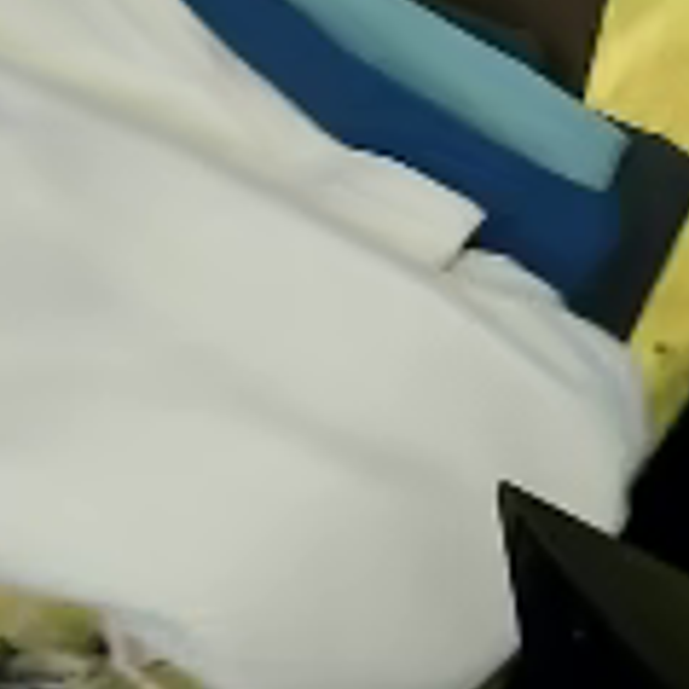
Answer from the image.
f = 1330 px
Question: Is the point at (x=662, y=66) more distant from the camera than 20 centimetres? Answer yes or no.
Answer: yes

Question: What's the as-the-crow-flies distance from the point at (x=662, y=66) to the point at (x=662, y=170), in cm?
Answer: around 3.6 centimetres

Question: How far away does the point at (x=587, y=136) sit from the point where this was shot, in cm?
Answer: around 44.8 centimetres

Question: Estimate the distance that separates the point at (x=477, y=182) and the point at (x=616, y=390). (in cm)
Answer: around 8.3 centimetres

Question: Find the distance between the point at (x=616, y=390) and the camera. (in cm)
Answer: around 44.9 centimetres

Question: So how far away from us is the point at (x=680, y=425) in this picture, in cm?
Answer: around 47.3 centimetres

Question: Checking: how far is the point at (x=477, y=182) from my camera right now, in cm?
Answer: around 45.5 centimetres

